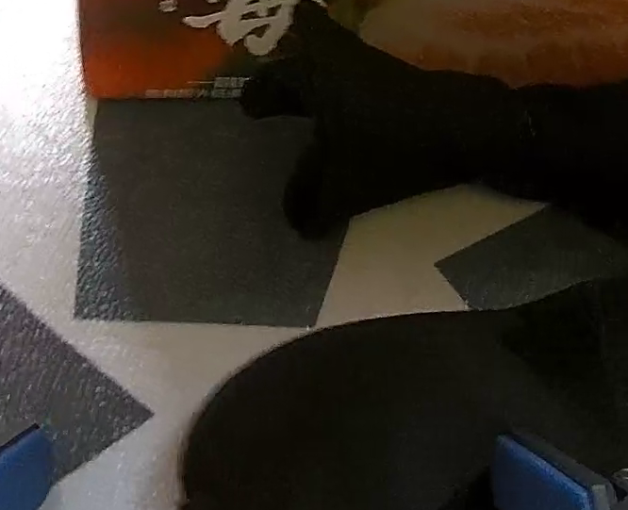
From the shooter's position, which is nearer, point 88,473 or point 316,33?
point 88,473

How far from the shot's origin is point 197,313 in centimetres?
18.7

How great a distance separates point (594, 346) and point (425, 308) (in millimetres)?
51

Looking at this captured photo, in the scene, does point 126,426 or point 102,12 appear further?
point 102,12

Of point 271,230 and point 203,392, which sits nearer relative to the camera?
point 203,392

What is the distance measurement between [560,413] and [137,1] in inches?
6.62

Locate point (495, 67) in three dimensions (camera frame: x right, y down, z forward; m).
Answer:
(0.067, -0.068, 0.245)

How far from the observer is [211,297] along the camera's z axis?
191 millimetres

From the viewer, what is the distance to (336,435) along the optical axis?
0.516 feet

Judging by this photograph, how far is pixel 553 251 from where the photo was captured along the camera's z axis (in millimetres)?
226

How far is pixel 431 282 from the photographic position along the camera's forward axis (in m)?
0.208

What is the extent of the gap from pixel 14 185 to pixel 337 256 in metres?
0.101

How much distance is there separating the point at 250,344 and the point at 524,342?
2.87 inches

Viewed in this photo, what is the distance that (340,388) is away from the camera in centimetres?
16.5

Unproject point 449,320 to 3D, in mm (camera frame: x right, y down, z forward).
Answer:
(36, 18, 187)

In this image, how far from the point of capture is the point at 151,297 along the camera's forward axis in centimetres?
18.7

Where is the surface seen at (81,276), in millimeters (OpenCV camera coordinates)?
(-64, 6, 187)

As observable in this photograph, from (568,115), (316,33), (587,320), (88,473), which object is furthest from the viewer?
(568,115)

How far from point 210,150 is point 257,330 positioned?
68 millimetres

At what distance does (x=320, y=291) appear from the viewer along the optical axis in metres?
0.199

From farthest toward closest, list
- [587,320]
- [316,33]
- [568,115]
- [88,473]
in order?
[568,115], [587,320], [316,33], [88,473]

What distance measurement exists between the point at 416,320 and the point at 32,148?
131 millimetres

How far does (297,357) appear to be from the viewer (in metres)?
0.174
